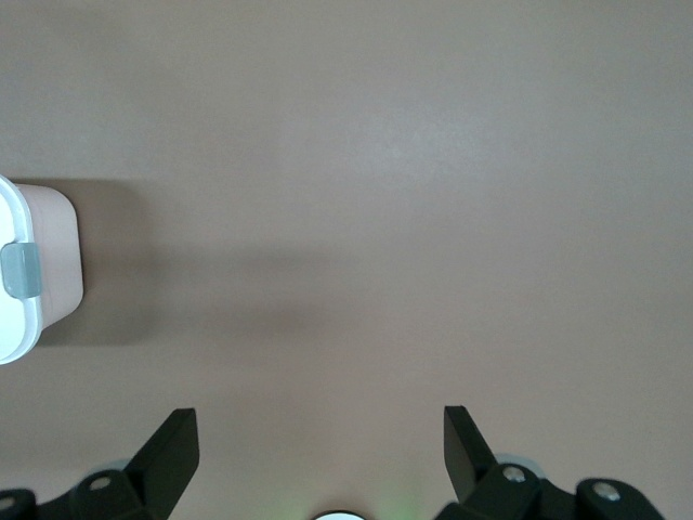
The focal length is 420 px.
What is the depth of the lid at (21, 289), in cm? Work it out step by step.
Real size ≈ 19.6 cm
Opposite edges: (21, 194), (21, 355)
Size in pixels = 355 - 194 = 161 px
Depth = focal length × real size / size in pixels = 420 × 19.6 / 161 = 51.1 cm
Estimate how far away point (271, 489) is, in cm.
69.4
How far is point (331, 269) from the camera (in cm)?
63.1
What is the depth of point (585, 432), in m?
0.68
